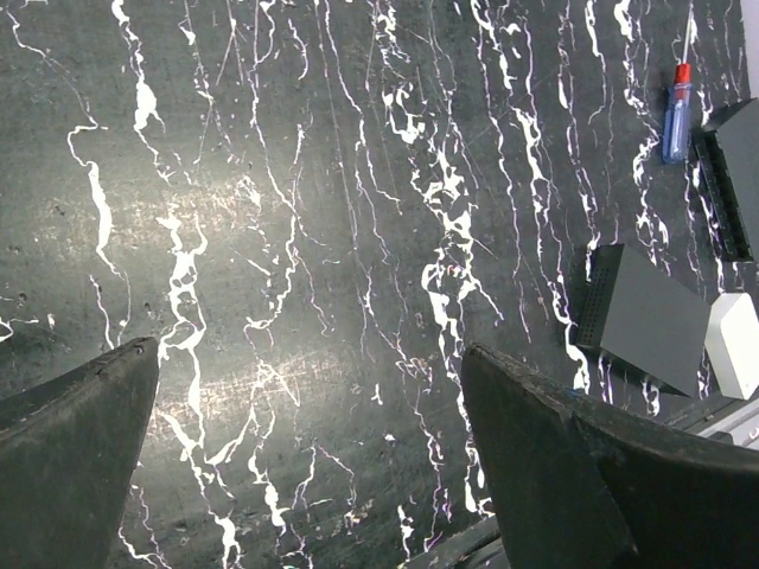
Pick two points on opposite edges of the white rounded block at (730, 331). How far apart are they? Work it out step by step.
Physical span ≈ 11.6 cm
Endpoints: (720, 297), (751, 394)
Apparent span = √((751 - 720)² + (394 - 297)²) = 102 px
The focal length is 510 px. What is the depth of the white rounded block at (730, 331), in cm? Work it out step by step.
Distance = focal length × physical span / apparent span = 510 × 11.6 / 102 = 58.0 cm
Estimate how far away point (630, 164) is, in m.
0.507
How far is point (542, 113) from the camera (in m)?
0.450
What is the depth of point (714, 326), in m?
0.550
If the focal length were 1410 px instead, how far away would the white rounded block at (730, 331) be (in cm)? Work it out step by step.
Distance = focal length × physical span / apparent span = 1410 × 11.6 / 102 = 160.4 cm
